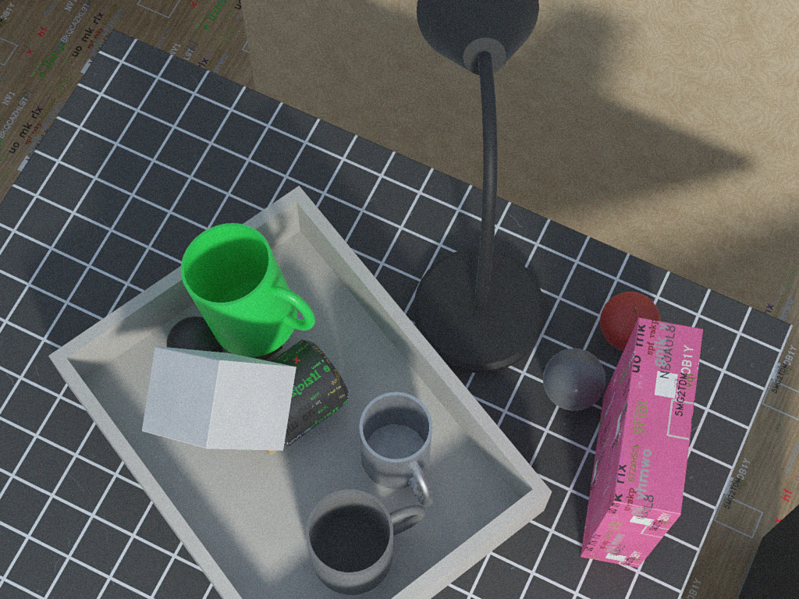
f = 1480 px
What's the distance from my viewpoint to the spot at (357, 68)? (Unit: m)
~2.05 m.
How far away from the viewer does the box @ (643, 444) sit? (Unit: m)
~1.25 m.
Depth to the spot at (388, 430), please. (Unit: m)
~1.47 m.
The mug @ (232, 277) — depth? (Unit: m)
~1.46 m.
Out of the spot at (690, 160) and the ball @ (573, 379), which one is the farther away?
The spot at (690, 160).
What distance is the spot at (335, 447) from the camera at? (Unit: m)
~1.47 m.
